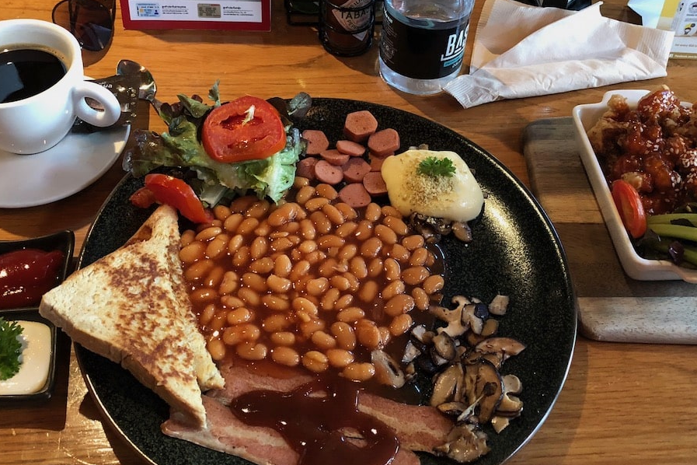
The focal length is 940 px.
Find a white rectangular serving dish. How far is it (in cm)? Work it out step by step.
Location: (608, 206)
Edge pixels: (580, 105), (659, 278)
Size in the image = √((659 - 580)² + (278 - 105)²) = 190 px
Physical size ≈ 12.6 cm
Distance = focal length × physical size / size in the image = 940 × 12.6 / 190 = 62.3 cm
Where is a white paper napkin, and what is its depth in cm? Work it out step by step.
Location: (555, 52)
Edge pixels: (447, 83), (671, 43)
Size in the image = √((671 - 447)² + (83 - 43)²) = 228 px
Physical size ≈ 18.6 cm
Distance = focal length × physical size / size in the image = 940 × 18.6 / 228 = 76.7 cm
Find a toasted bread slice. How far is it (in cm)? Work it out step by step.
Location: (140, 316)
Edge pixels: (104, 256), (205, 421)
Size in the image = √((205 - 104)² + (421 - 256)²) = 193 px
Physical size ≈ 11.1 cm
Distance = focal length × physical size / size in the image = 940 × 11.1 / 193 = 54.1 cm
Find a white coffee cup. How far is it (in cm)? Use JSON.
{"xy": [33, 109], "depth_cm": 59.9}
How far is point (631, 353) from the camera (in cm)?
59.2
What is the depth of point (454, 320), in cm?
58.0
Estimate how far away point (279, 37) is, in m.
0.779
